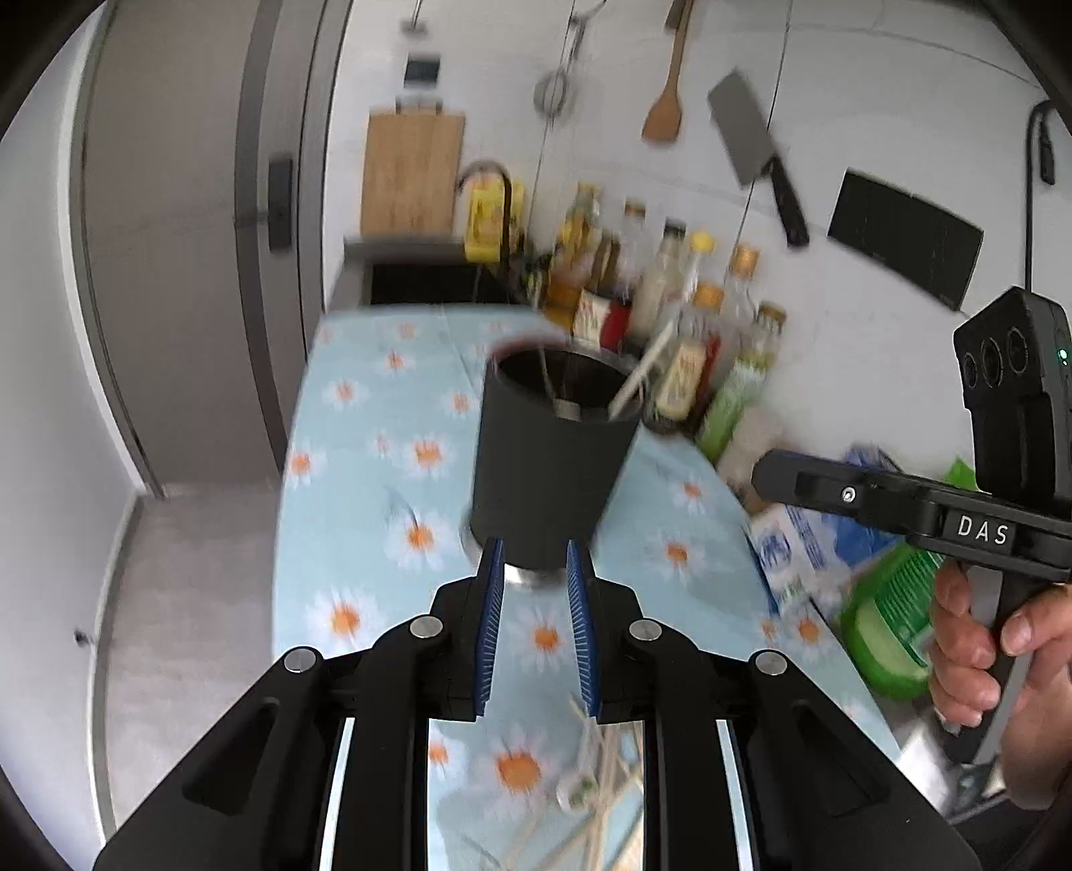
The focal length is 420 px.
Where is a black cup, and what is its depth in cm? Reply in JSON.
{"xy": [549, 449], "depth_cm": 23.5}
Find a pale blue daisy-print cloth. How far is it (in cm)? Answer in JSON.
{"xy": [388, 409], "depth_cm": 46.1}
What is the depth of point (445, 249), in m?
1.04
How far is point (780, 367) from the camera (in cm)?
43.0
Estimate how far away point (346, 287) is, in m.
0.77
